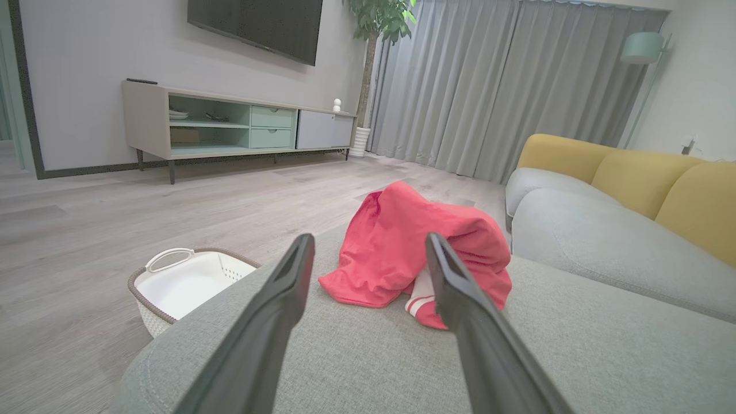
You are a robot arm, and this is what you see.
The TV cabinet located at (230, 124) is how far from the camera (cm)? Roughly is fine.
180 centimetres
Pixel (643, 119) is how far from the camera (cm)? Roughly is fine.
248 centimetres
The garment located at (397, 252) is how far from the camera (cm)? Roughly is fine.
32 centimetres
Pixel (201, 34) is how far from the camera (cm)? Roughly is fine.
171 centimetres
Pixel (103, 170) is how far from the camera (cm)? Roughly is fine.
150 centimetres
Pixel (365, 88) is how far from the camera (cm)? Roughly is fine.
319 centimetres
